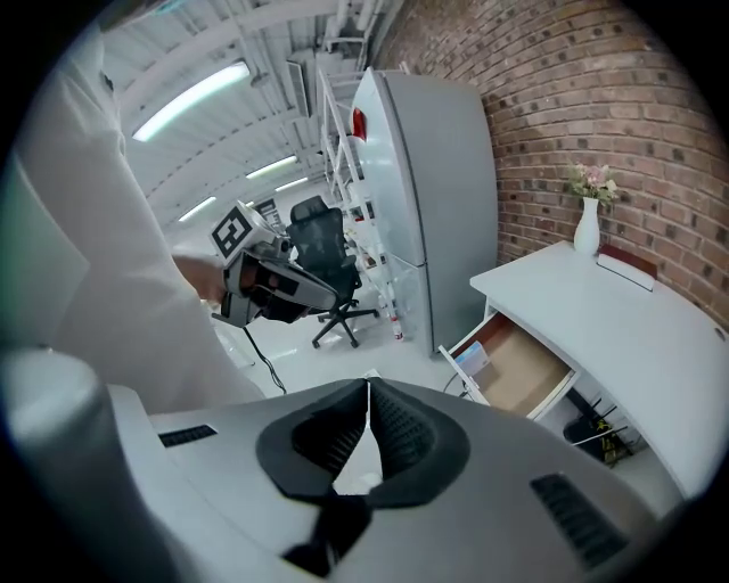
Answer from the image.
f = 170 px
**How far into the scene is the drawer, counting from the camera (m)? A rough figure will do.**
0.41 m.

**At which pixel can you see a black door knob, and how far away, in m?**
Not in view.

